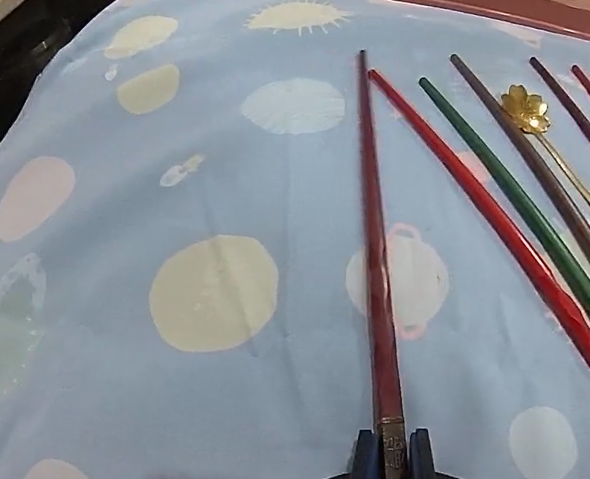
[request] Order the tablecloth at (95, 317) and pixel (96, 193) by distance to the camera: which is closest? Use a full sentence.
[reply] Between the tablecloth at (95, 317) and pixel (96, 193), the lens is nearest to the tablecloth at (95, 317).
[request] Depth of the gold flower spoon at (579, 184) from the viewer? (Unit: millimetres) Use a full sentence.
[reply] From the lens, the gold flower spoon at (579, 184) is about 175mm away.
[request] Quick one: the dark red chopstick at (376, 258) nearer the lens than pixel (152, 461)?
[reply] No.
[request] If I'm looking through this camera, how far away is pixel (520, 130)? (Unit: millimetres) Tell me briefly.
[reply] Pixel (520, 130) sits 192mm from the camera.
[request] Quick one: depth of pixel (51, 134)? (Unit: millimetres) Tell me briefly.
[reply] The camera is separated from pixel (51, 134) by 225mm.
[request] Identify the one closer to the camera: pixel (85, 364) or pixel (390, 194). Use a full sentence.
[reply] In the depth comparison of pixel (85, 364) and pixel (390, 194), the closer one is pixel (85, 364).
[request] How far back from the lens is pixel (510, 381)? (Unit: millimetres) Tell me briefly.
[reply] The camera depth at pixel (510, 381) is 126mm.
